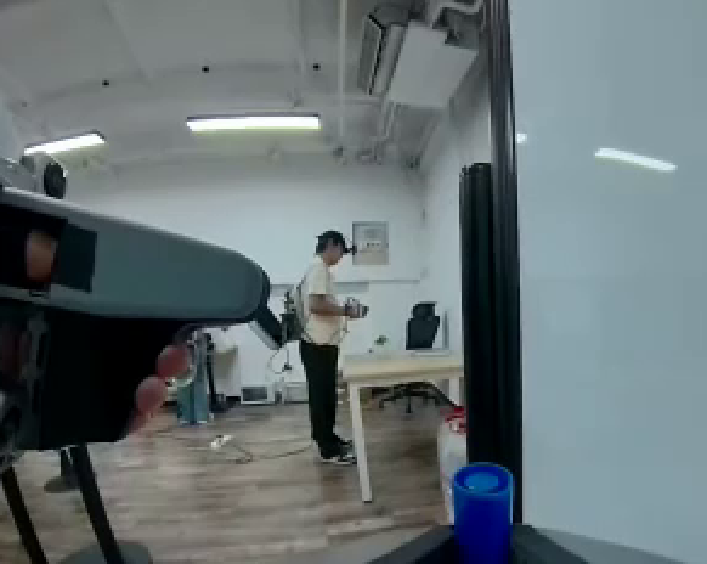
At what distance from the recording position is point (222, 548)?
5.638ft

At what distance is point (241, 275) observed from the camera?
14.9 cm

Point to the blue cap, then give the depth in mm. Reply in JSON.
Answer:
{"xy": [482, 536], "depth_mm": 82}

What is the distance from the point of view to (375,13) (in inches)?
90.35

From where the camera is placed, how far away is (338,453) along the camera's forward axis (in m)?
2.646

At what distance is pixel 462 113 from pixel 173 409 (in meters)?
4.638

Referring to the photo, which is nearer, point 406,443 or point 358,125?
point 406,443

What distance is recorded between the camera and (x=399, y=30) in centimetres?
230.1

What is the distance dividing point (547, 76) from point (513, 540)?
0.151 metres

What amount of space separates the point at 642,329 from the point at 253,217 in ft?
15.678

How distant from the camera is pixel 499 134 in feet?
0.481

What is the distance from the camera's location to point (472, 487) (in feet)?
0.289

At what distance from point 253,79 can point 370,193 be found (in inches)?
71.42

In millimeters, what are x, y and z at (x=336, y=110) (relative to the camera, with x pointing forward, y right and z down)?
(3890, -241, -1785)

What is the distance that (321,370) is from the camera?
2535mm

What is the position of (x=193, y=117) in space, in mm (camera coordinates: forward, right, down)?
(3451, -1530, -1507)

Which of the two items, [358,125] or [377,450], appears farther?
[358,125]
